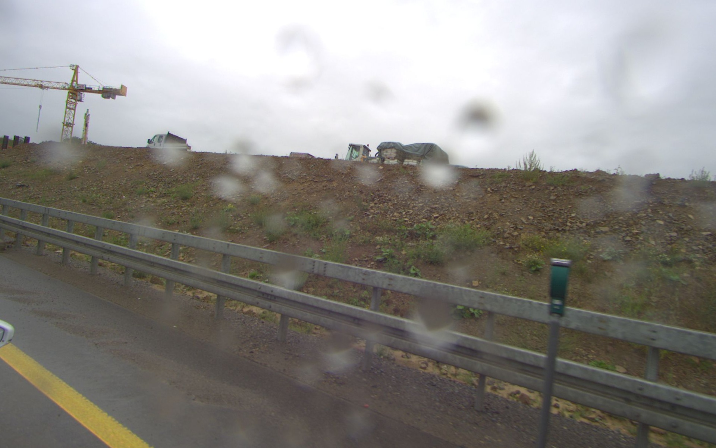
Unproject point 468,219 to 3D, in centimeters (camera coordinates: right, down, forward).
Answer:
(325, -41, 1097)

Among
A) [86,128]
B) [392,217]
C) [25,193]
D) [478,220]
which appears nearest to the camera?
[478,220]

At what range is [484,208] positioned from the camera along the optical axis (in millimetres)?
11350

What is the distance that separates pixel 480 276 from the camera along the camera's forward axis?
8.42m

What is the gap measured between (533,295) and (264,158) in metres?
16.2

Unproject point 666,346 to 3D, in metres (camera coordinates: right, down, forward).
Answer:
(2.41, 0.85, 2.88)

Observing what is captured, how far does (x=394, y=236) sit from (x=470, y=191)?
11.9 feet

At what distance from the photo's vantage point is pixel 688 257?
816 centimetres

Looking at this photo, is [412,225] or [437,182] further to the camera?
[437,182]

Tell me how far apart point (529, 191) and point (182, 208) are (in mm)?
13373

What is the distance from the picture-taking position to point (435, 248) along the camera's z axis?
375 inches

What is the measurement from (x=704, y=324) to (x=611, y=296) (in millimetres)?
1384

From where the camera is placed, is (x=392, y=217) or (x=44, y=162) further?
(x=44, y=162)

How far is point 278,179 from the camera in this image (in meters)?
17.0

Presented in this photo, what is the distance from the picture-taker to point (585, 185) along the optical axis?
1160cm

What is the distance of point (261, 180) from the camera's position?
17.2 metres

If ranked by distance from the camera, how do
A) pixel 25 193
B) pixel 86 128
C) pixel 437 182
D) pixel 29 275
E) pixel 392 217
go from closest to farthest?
pixel 29 275
pixel 392 217
pixel 437 182
pixel 25 193
pixel 86 128

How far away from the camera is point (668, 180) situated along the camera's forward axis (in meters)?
11.5

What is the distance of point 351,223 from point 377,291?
25.4 feet

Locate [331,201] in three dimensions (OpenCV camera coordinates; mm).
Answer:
(-1066, -1192, 13974)

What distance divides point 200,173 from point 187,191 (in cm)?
318

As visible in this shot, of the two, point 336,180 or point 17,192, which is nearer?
point 336,180

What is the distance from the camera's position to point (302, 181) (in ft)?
53.5
